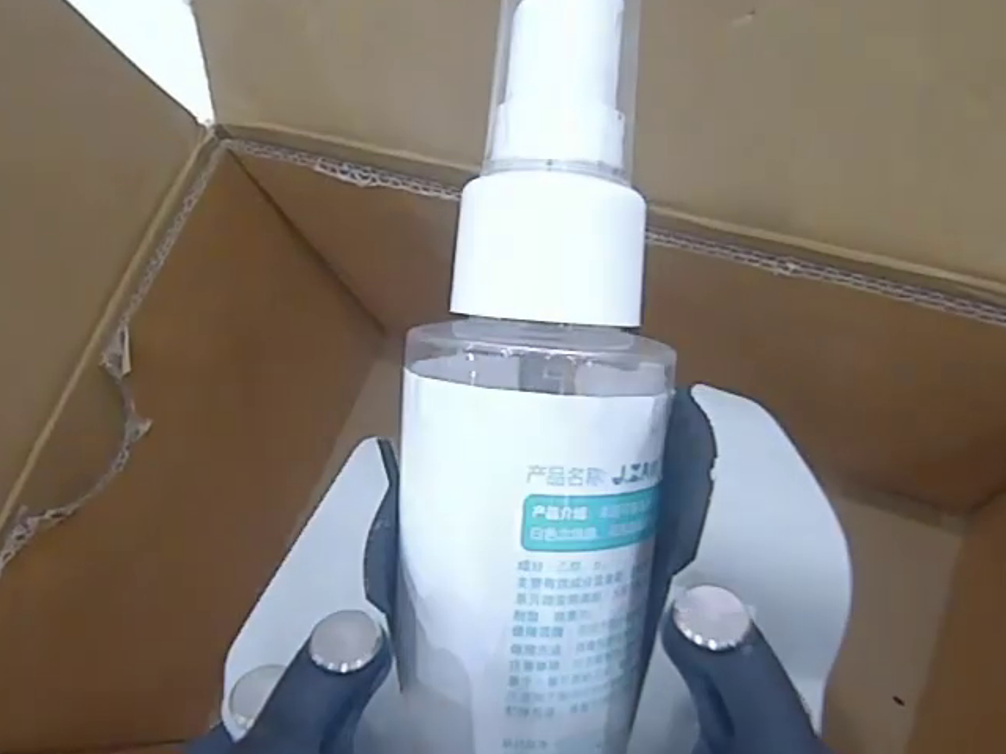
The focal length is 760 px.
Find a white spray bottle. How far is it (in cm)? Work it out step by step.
Pixel: (532, 402)
Edges: (400, 437), (661, 459)
Size in pixels = sqrt((661 - 400)**2 + (459 - 437)**2) = 262 px
True size ~ 3.7 cm
Distance = focal length * true size / size in pixels = 760 * 3.7 / 262 = 10.7 cm
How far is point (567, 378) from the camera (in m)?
0.099
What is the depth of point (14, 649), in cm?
24.3
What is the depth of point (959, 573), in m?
0.299
